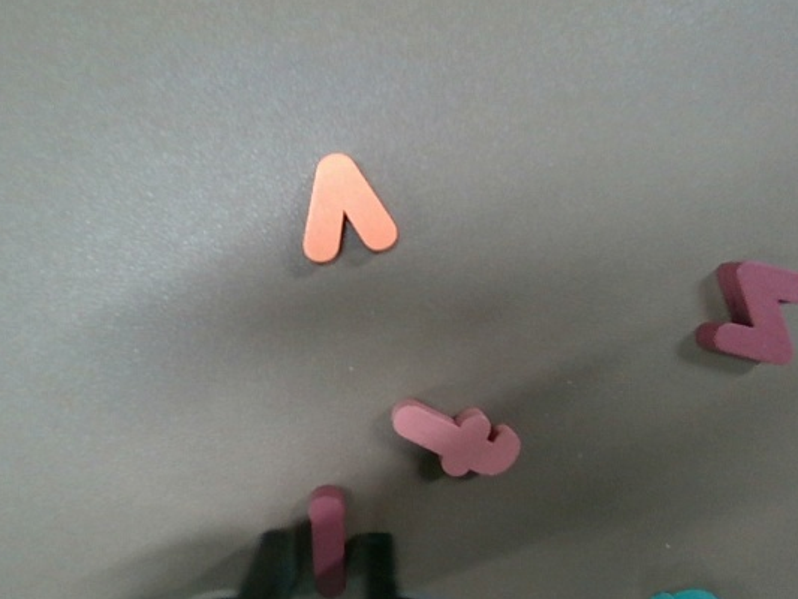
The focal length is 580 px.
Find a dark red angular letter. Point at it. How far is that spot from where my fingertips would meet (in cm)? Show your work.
Where the fingertips would meet: pixel (327, 567), depth: about 16.4 cm
Dark red angular letter: pixel (756, 313), depth: about 14.8 cm
Ahead = object depth - fingertip depth = 14.8 - 16.4 = -1.6 cm
Right of the fingertips: about 11.1 cm
Down from the fingertips: about -7.1 cm
Distance = sqrt(ahead^2 + right^2 + down^2) = sqrt((-1.6)^2 + 11.1^2 + (-7.1)^2) = 13.3 cm
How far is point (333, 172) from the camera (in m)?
0.136
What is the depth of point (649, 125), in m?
0.146
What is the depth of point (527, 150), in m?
0.145
